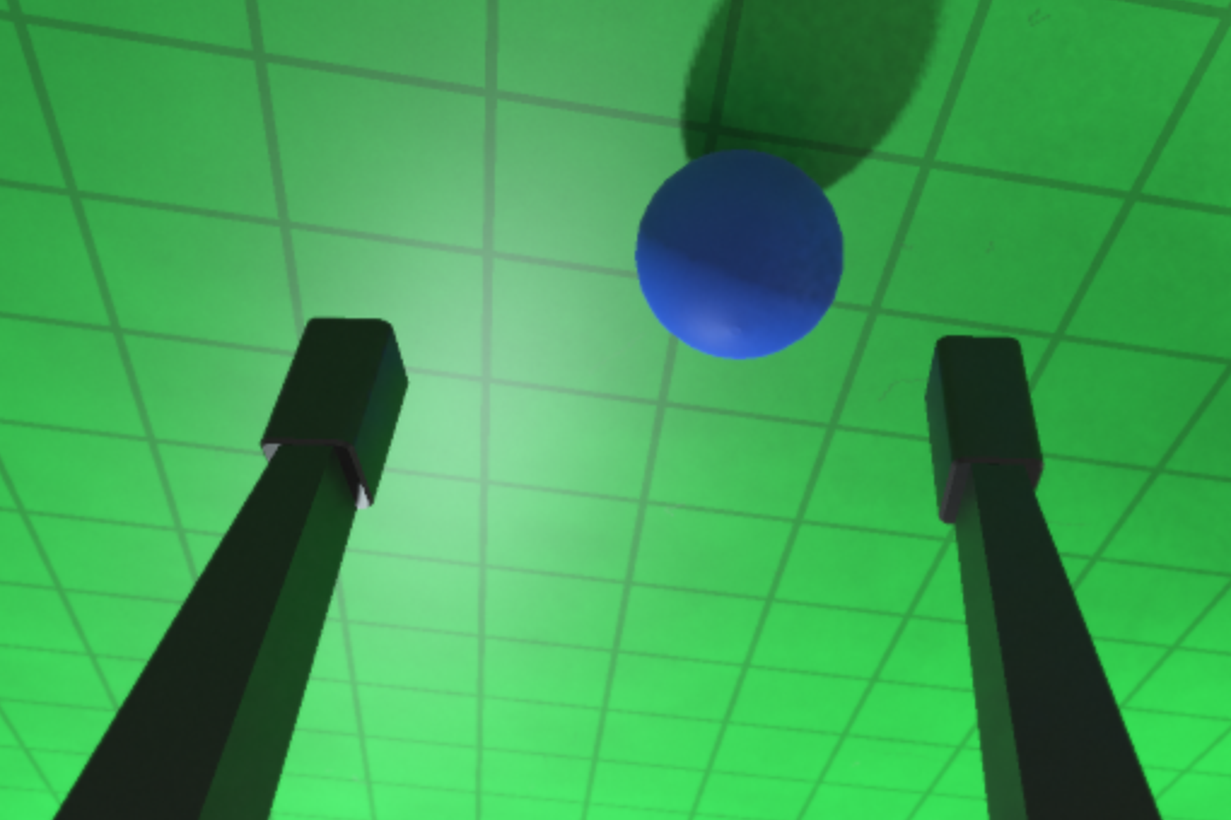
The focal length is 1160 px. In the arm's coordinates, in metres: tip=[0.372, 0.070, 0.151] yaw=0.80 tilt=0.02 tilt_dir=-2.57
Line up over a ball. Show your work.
Ball: at (739, 254)
Where the gripper would land: (703, 33)
Gap right in the image: about 0.007 m
Gap up in the image: about -0.022 m
Image right, in the arm's axes = (cos(yaw), sin(yaw)) = (cos(0.80), sin(0.80)) = (0.697, 0.717)
Image up, in the arm's axes = (-sin(yaw), cos(yaw)) = (-0.717, 0.697)
Move = gap right * image right + gap up * image up = 0.007 * (0.697, 0.717) + (-0.022) * (-0.717, 0.697) = (0.021, -0.010) m
Target = tip + move = (0.372, 0.070) + (0.021, -0.010) = (0.393, 0.060) m
Distance to move = sqrt(0.021^2 + (-0.010)^2) = 0.023 m
Lined up already (within 0.02 m)? 0.023 >= 0.02, so no
